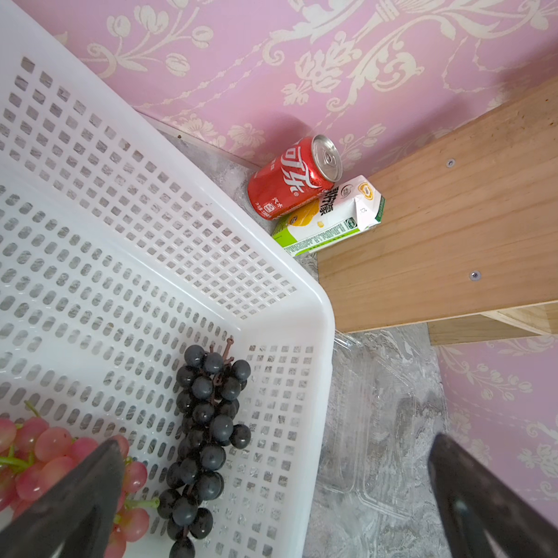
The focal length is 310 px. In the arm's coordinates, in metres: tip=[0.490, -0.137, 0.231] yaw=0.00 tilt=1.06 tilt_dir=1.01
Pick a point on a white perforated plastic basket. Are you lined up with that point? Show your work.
White perforated plastic basket: at (124, 241)
Where the gripper would land, going straight down: (86, 422)
Error right in the image ≈ 0.001 m
Error up in the image ≈ 0.140 m
Image right, in the arm's axes = (cos(yaw), sin(yaw)) = (cos(0.00), sin(0.00)) = (1.000, 0.000)
Image up, in the arm's axes = (-sin(yaw), cos(yaw)) = (0.000, 1.000)
Move = error right × image right + error up × image up = 0.001 × (1.000, 0.000) + 0.140 × (0.000, 1.000) = (0.001, 0.140) m
Target = tip + move = (0.490, -0.137) + (0.001, 0.140) = (0.491, 0.003) m
Length of the move = √(0.001² + 0.140²) = 0.140 m
Lined up (within 0.02 m)? 0.140 ≥ 0.02, so no
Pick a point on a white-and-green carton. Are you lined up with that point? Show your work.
White-and-green carton: at (331, 217)
Where the gripper would land, going straight down: (86, 422)
Error right in the image ≈ 0.195 m
Error up in the image ≈ 0.204 m
Image right, in the arm's axes = (cos(yaw), sin(yaw)) = (cos(0.00), sin(0.00)) = (1.000, 0.000)
Image up, in the arm's axes = (-sin(yaw), cos(yaw)) = (0.000, 1.000)
Move = error right × image right + error up × image up = 0.195 × (1.000, 0.000) + 0.204 × (0.000, 1.000) = (0.195, 0.204) m
Target = tip + move = (0.490, -0.137) + (0.195, 0.204) = (0.685, 0.067) m
Length of the move = √(0.195² + 0.204²) = 0.282 m
Lined up (within 0.02 m)? 0.282 ≥ 0.02, so no
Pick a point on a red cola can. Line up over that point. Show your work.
Red cola can: at (294, 179)
Where the gripper would land, going straight down: (86, 422)
Error right in the image ≈ 0.145 m
Error up in the image ≈ 0.236 m
Image right, in the arm's axes = (cos(yaw), sin(yaw)) = (cos(0.00), sin(0.00)) = (1.000, 0.000)
Image up, in the arm's axes = (-sin(yaw), cos(yaw)) = (0.000, 1.000)
Move = error right × image right + error up × image up = 0.145 × (1.000, 0.000) + 0.236 × (0.000, 1.000) = (0.145, 0.236) m
Target = tip + move = (0.490, -0.137) + (0.145, 0.236) = (0.635, 0.099) m
Length of the move = √(0.145² + 0.236²) = 0.277 m
Already lined up (within 0.02 m)? 0.277 ≥ 0.02, so no
